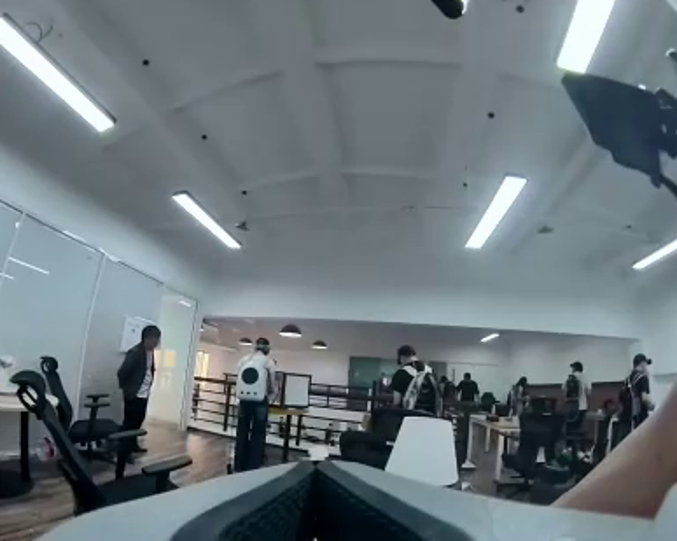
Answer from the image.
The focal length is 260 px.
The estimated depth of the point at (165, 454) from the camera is 94.4 inches.
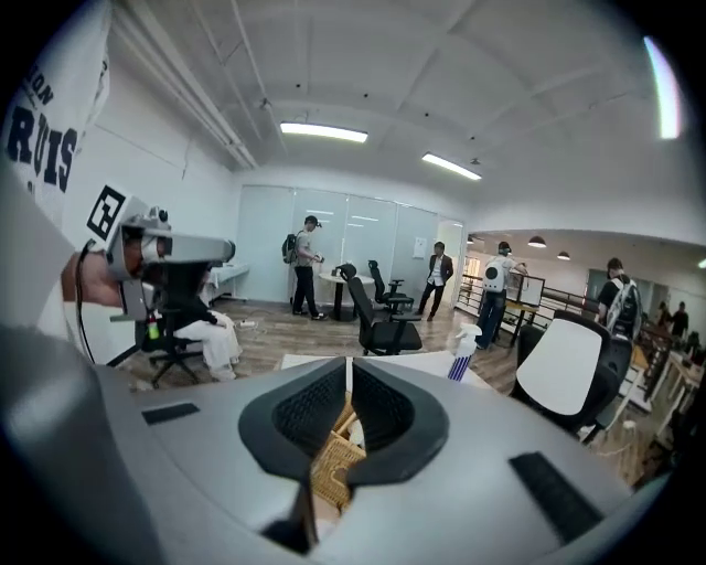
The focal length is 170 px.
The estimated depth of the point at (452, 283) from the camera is 164.9 inches.
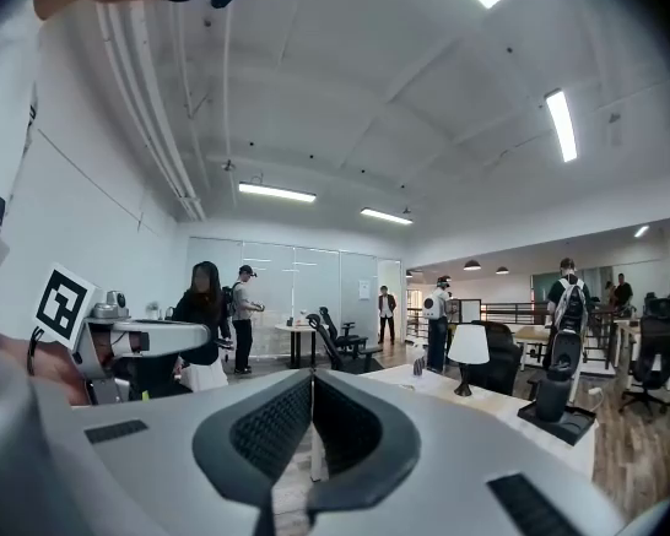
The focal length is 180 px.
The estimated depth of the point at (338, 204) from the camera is 180.2 inches.
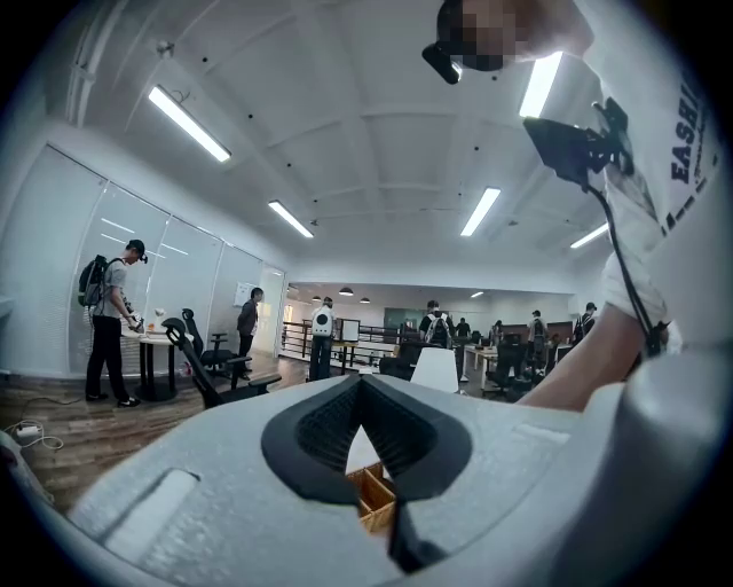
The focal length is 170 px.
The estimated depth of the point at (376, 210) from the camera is 134.0 inches.
